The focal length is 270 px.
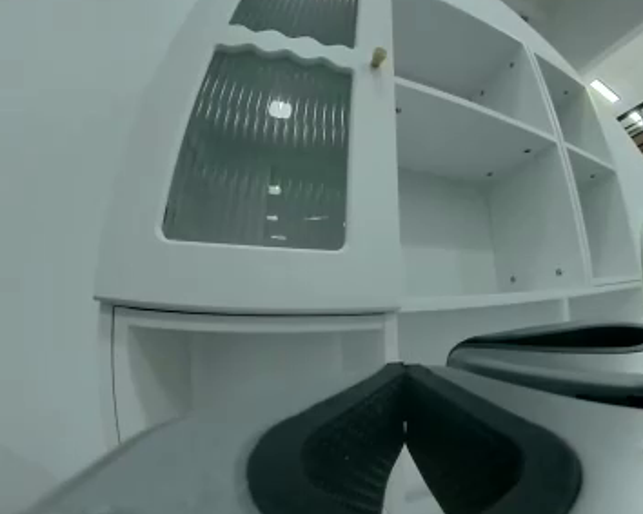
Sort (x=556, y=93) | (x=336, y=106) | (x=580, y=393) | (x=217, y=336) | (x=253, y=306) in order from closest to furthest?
1. (x=580, y=393)
2. (x=253, y=306)
3. (x=336, y=106)
4. (x=217, y=336)
5. (x=556, y=93)

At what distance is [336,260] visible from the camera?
26.9 cm

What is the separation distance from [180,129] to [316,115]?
14.9 cm

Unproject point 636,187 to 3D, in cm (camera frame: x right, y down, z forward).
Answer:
(171.3, -36.0, 84.8)

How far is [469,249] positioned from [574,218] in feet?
0.839

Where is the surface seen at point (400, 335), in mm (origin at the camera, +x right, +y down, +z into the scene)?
(149, 157, 517)

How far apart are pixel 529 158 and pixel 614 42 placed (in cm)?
496.5

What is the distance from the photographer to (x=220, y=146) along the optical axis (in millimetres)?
282

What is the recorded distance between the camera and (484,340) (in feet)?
0.340

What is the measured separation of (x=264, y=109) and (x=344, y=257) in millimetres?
190

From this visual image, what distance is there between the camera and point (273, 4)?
32.0cm

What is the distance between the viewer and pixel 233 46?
0.292 meters

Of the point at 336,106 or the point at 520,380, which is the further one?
the point at 336,106

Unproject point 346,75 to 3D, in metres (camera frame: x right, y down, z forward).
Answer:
(0.021, -0.233, 0.313)

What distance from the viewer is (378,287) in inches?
10.61

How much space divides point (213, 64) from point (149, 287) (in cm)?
25.7

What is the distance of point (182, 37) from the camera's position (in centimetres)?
28.2

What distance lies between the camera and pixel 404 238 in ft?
1.865

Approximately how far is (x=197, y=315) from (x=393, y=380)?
0.216 metres

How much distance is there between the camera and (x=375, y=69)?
31.4 centimetres

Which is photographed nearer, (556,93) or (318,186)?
(318,186)

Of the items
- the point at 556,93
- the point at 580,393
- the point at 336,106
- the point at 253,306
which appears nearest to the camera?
the point at 580,393

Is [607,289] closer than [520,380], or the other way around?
[520,380]
